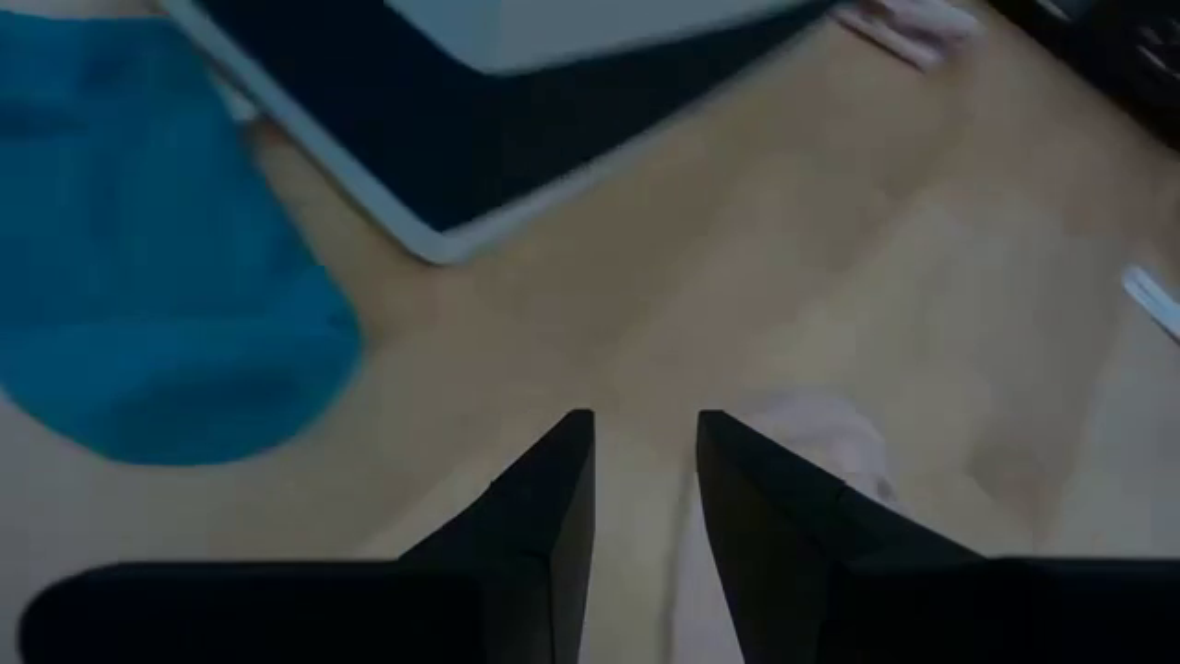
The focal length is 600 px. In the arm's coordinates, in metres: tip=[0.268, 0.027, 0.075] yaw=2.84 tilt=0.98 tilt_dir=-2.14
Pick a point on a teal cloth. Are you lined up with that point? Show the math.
Teal cloth: at (150, 294)
Going straight down, the gripper lands at: (530, 542)
Gap right in the image: about -0.116 m
Gap up in the image: about 0.059 m
Image right, in the arm's axes = (cos(yaw), sin(yaw)) = (cos(2.84), sin(2.84)) = (-0.955, 0.297)
Image up, in the arm's axes = (-sin(yaw), cos(yaw)) = (-0.297, -0.955)
Move = gap right * image right + gap up * image up = -0.116 * (-0.955, 0.297) + 0.059 * (-0.297, -0.955) = (0.093, -0.091) m
Target = tip + move = (0.268, 0.027) + (0.093, -0.091) = (0.361, -0.064) m
Distance to move = sqrt(0.093^2 + (-0.091)^2) = 0.130 m
Lined up (within 0.02 m)? 0.130 >= 0.02, so no
